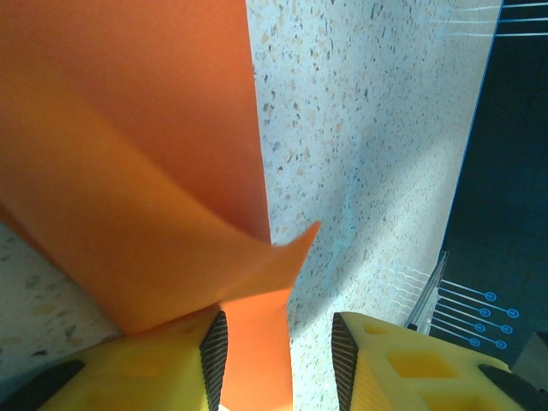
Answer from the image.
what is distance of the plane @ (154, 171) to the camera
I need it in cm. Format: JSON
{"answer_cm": 6.9}
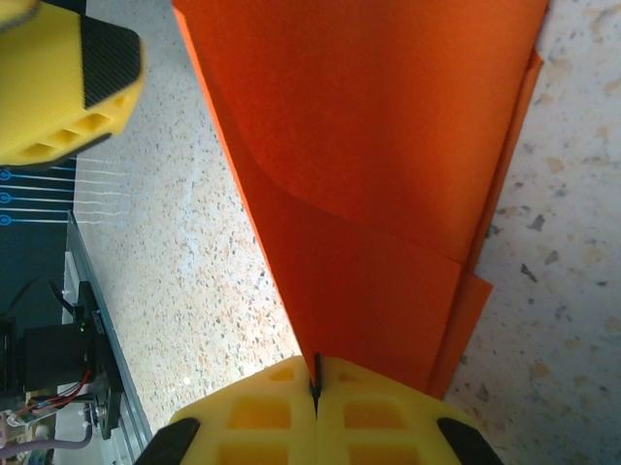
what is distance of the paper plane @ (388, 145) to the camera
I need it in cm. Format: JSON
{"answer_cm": 9.5}
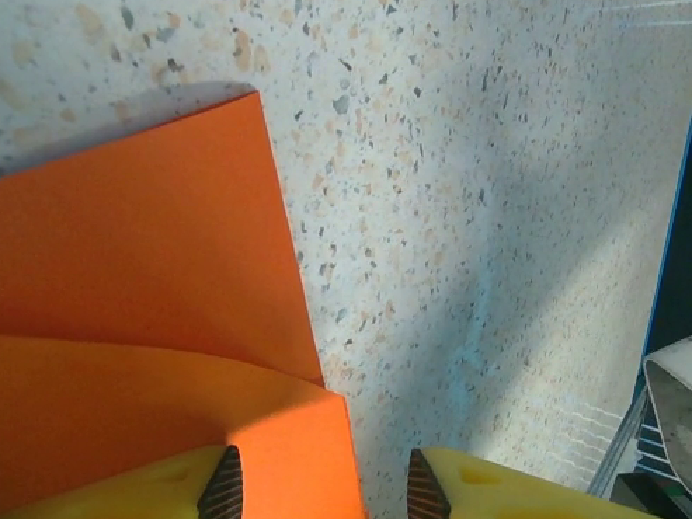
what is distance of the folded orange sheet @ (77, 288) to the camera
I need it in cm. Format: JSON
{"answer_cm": 6.6}
